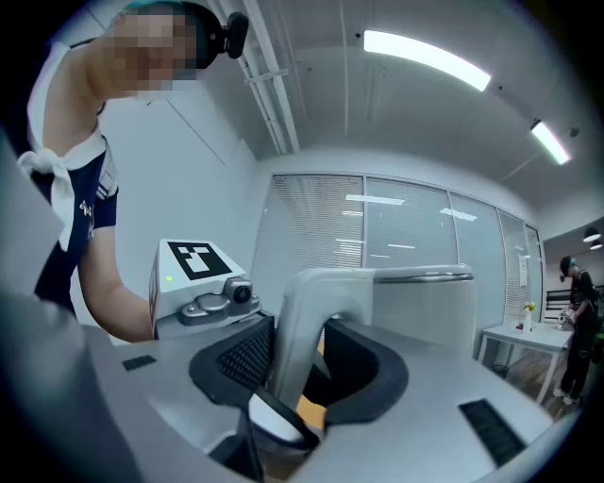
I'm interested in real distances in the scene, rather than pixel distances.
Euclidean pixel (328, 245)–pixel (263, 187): 0.98 m
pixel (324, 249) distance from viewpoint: 1.29 m
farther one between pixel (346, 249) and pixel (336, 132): pixel (336, 132)
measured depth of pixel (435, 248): 1.09 m
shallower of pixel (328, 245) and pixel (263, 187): pixel (328, 245)
